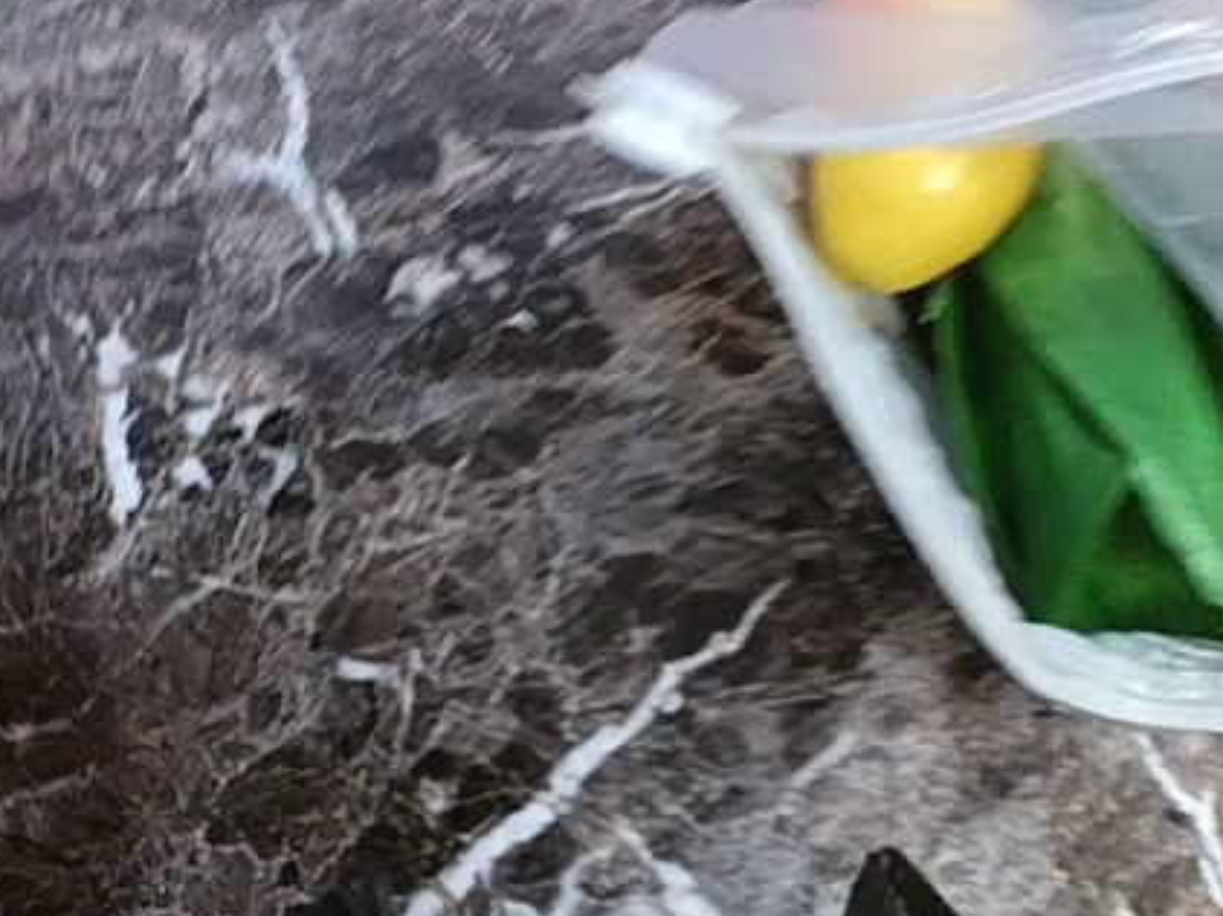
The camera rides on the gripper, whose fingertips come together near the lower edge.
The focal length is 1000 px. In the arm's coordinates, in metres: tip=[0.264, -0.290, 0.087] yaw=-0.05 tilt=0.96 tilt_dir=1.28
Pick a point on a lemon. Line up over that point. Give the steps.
Lemon: at (896, 215)
Spot straight below the gripper: (483, 891)
Gap right in the image ≈ 0.069 m
Gap up in the image ≈ 0.125 m
Image right, in the arm's axes = (cos(yaw), sin(yaw)) = (cos(-0.05), sin(-0.05)) = (0.999, -0.050)
Image up, in the arm's axes = (-sin(yaw), cos(yaw)) = (0.050, 0.999)
Move = gap right · image right + gap up · image up = 0.069 · (0.999, -0.050) + 0.125 · (0.050, 0.999) = (0.075, 0.121) m
New position = tip + move = (0.264, -0.290) + (0.075, 0.121) = (0.339, -0.169) m
Distance to move = √(0.075² + 0.121²) = 0.142 m
Lined up already (within 0.02 m)? 0.142 ≥ 0.02, so no
